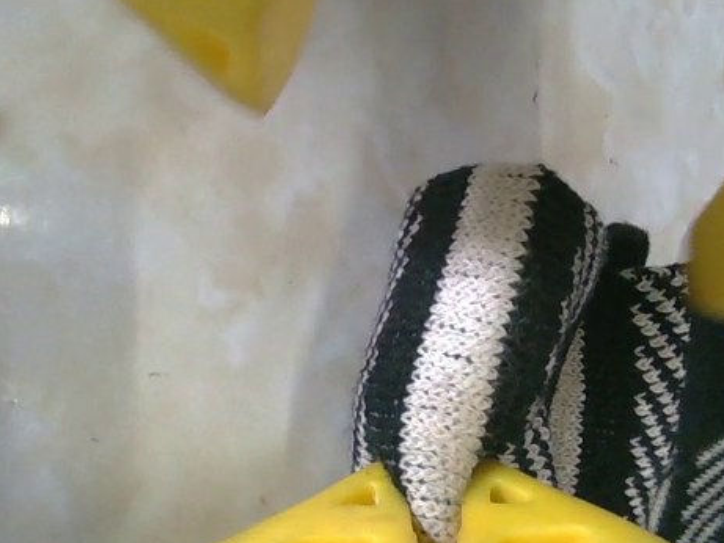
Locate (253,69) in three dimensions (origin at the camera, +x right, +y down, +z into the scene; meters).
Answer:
(-0.011, -0.022, 0.067)

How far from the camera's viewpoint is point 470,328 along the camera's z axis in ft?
0.262

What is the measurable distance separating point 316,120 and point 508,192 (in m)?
0.040

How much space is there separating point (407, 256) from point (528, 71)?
0.072 m

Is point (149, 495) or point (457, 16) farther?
point (457, 16)

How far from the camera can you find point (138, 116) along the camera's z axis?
9.2 centimetres

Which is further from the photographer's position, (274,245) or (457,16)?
(457,16)

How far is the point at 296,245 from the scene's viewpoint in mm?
105

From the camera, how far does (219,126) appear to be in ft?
0.323

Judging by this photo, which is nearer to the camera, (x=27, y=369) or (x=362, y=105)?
(x=27, y=369)

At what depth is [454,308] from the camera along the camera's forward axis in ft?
0.265

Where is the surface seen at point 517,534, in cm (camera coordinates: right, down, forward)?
(1.8, 3.0, 7.0)

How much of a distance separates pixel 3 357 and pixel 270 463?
4.1 centimetres

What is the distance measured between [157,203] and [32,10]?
30 millimetres

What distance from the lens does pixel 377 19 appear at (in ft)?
0.379

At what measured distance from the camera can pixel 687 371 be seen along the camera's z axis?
109mm

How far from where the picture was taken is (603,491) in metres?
0.105

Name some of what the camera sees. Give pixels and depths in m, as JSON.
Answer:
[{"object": "black striped sock", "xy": [484, 292], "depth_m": 0.081}]
